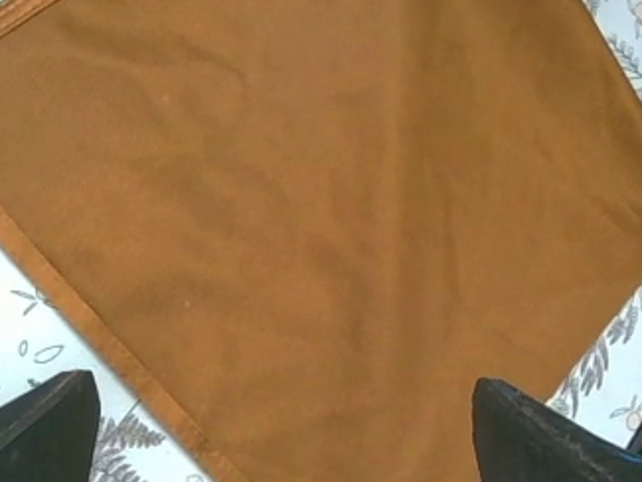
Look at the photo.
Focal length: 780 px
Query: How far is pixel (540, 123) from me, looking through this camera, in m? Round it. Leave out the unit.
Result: 0.34
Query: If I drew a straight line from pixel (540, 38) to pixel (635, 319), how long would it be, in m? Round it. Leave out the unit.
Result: 0.13
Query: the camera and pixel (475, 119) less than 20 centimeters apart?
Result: No.
